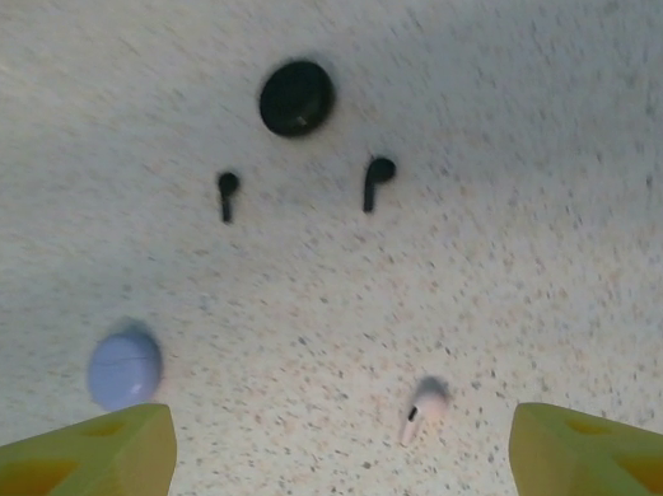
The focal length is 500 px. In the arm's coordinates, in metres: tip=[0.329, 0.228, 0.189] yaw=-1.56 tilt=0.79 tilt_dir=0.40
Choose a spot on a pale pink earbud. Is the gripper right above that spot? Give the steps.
Pale pink earbud: at (429, 401)
Spot straight below the gripper: (465, 395)
Error right in the image ≈ -0.018 m
Error up in the image ≈ -0.003 m
Image right, in the arm's axes = (cos(yaw), sin(yaw)) = (cos(-1.56), sin(-1.56)) = (0.011, -1.000)
Image up, in the arm's axes = (-sin(yaw), cos(yaw)) = (1.000, 0.011)
Move = error right × image right + error up × image up = -0.018 × (0.011, -1.000) + (-0.003) × (1.000, 0.011) = (-0.003, 0.018) m
New position = tip + move = (0.329, 0.228) + (-0.003, 0.018) = (0.326, 0.246) m
Length of the move = √((-0.003)² + 0.018²) = 0.018 m
Lined up (within 0.02 m)? 0.018 < 0.02, so yes
